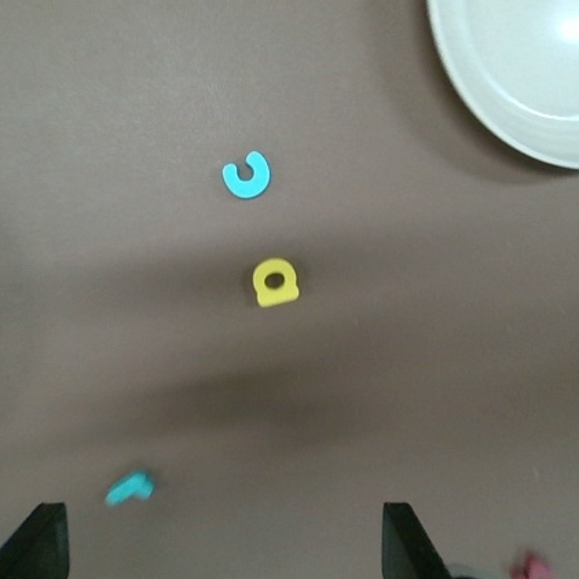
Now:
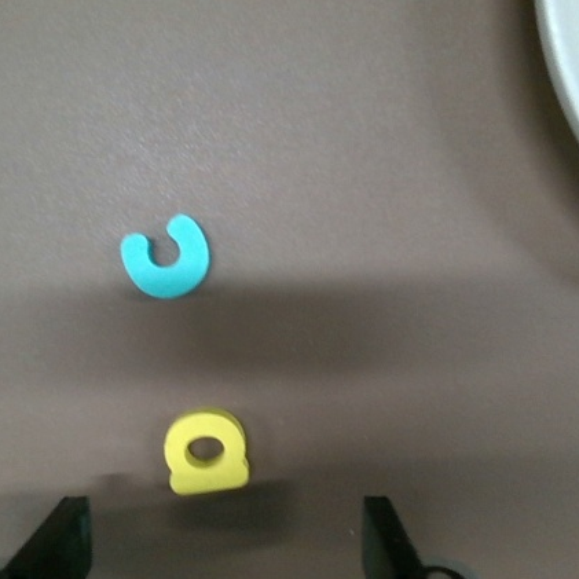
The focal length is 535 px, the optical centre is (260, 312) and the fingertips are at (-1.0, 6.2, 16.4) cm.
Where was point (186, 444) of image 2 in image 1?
[264, 278]
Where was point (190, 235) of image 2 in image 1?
[259, 163]
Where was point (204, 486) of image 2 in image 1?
[275, 300]
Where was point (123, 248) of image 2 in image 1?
[223, 172]
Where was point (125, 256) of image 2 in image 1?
[225, 177]
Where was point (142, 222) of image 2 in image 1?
[230, 157]
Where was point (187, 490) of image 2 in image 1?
[266, 303]
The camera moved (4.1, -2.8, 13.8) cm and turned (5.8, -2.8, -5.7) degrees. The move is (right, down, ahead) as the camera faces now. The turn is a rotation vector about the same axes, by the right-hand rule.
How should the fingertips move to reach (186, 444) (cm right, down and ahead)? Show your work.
Same point in image 1: (264, 278)
Lens distortion: small
With the camera's turn undone = (264, 278) rotated by (-5.8, 2.8, 5.7) degrees = (291, 334)
Disparity in y = 334 − 444 = -110 px
Pixels from centre = 334 − 312 = 22 px
Depth = (focal length × move down − pixels from centre × move ahead) / disparity = (535 × (-2.8) − 22 × 13.8) / (-110) = (-1498 − 303.6) / (-110) = -1801.6 / (-110) = 16.4 cm
Right of the camera = (x − centre x) × depth / focal length = (186 − 260) × 16.4 / 535 = -2.3 cm
Down from the camera = (y − centre y) × depth / focal length = (444 − 312) × 16.4 / 535 = 4.0 cm
From the fingertips = (right, down, depth) − fingertips = (-2.3, 4.0, 16.4) − (-1.0, 6.2, 16.4) = (-1.3, -2.2, 0.0) cm
Between the fingers? no
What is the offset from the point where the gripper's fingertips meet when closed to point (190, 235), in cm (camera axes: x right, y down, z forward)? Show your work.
Same point in image 1: (259, 163)
Lens distortion: small
With the camera's turn undone = (259, 163) rotated by (-5.8, 2.8, 5.7) degrees = (297, 222)
Disparity in x = 297 − 190 = 107 px
Pixels from centre = 297 − 260 = 37 px
Depth = (focal length × move right − pixels from centre × move ahead) / disparity = (535 × 4.1 − 37 × 13.8) / 107 = (2193.5 − 510.6) / 107 = 1682.9 / 107 = 15.7 cm
Right of the camera = (x − centre x) × depth / focal length = (190 − 260) × 15.7 / 535 = -2.1 cm
Down from the camera = (y − centre y) × depth / focal length = (235 − 312) × 15.7 / 535 = -2.3 cm
From the fingertips = (right, down, depth) − fingertips = (-2.1, -2.3, 15.7) − (-1.0, 6.2, 16.4) = (-1.1, -8.5, -0.7) cm
Between the fingers? no
